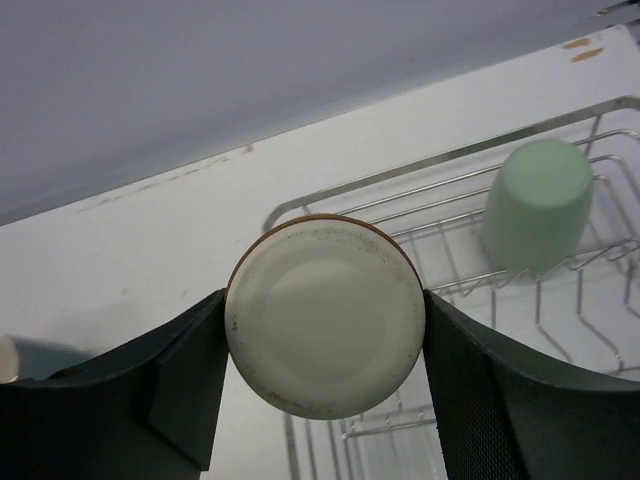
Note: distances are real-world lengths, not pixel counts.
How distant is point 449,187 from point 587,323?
17.8cm

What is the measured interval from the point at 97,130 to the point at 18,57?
0.115 m

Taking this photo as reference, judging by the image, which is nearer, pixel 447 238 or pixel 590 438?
pixel 590 438

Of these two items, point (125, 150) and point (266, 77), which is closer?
point (266, 77)

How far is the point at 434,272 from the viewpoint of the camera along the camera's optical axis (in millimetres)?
387

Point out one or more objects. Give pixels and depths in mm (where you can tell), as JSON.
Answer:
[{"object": "rack", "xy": [441, 160]}, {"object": "pale green cup", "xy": [535, 205], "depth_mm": 256}]

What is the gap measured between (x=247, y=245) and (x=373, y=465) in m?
0.264

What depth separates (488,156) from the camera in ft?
1.347

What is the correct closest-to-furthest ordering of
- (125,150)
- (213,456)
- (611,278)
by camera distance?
(611,278) → (213,456) → (125,150)

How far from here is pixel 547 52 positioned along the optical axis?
44.0 cm

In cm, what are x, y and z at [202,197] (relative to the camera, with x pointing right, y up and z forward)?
(-16.2, 6.3, 50.7)

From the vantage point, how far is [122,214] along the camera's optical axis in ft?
1.767

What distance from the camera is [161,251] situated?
49.8 centimetres

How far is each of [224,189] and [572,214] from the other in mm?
384

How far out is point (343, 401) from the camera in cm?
12.7

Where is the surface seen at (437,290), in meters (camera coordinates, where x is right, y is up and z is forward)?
(0.106, -0.043, 0.380)

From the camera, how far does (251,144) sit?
0.513 metres

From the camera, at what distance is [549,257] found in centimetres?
30.9
